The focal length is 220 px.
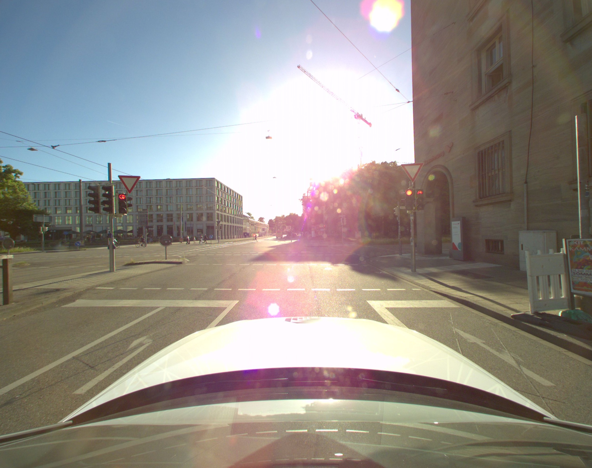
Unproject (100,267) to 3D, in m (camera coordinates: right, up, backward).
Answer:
(-10.30, -1.75, -11.44)

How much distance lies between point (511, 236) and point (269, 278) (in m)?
8.75

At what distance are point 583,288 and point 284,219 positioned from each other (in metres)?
73.9

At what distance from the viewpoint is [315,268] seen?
991 cm

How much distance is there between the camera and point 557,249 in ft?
12.1

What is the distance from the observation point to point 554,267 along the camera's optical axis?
3.71 meters

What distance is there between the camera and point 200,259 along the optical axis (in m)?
13.6

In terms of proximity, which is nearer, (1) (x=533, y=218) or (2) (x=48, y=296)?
(2) (x=48, y=296)

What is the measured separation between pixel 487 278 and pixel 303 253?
1236cm

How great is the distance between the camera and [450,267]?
28.3 ft

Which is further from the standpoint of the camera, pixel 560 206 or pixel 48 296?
pixel 560 206

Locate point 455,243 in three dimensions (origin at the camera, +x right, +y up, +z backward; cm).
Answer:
(720, -47, -1027)

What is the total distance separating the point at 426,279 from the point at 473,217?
4.72 metres

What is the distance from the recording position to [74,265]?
12.5 meters

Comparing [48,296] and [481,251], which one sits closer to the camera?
[48,296]

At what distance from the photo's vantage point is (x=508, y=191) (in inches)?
312

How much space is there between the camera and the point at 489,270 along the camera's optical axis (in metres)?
7.56

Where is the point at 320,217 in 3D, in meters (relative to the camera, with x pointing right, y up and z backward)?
(4.18, 3.08, -46.59)

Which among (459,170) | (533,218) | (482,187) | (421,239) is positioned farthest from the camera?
(421,239)

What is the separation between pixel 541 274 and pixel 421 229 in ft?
35.8

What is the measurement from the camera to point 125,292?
6.03m

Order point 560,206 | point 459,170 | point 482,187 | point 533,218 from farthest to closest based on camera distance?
point 459,170, point 482,187, point 533,218, point 560,206

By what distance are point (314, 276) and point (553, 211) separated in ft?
24.6
